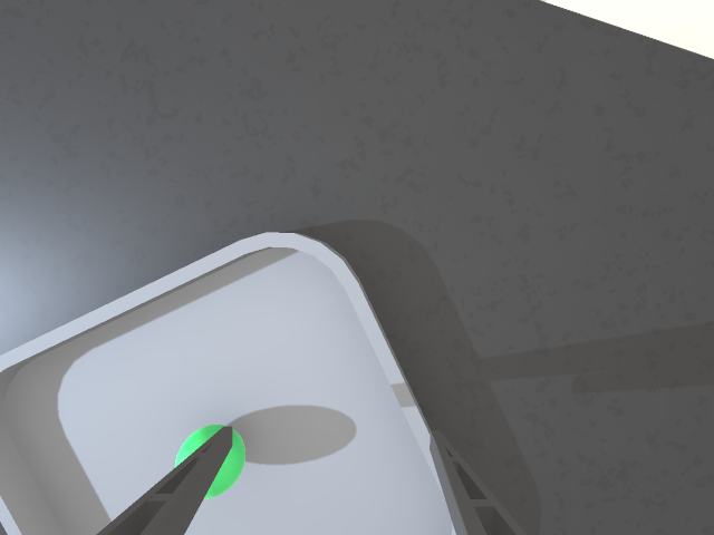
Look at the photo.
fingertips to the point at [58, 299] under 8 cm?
Nope

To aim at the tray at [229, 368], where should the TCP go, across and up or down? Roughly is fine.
6 cm left, then 2 cm up

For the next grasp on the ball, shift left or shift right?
Left

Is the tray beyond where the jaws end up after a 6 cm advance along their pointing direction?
Nope

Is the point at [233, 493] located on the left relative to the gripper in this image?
Yep

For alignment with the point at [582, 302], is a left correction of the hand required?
Nope

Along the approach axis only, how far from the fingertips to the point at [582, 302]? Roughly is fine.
4 cm

